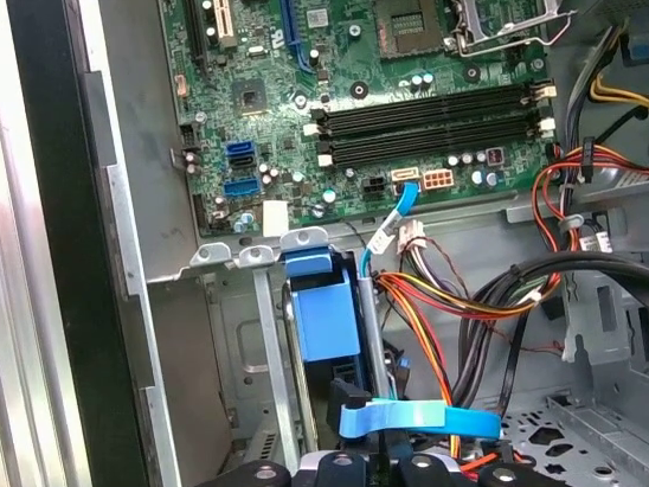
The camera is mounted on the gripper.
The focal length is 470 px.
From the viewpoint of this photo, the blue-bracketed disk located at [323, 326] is 17.1 cm away.
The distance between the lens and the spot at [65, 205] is 15.8 cm.
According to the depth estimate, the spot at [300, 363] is 17.8 cm from the camera.
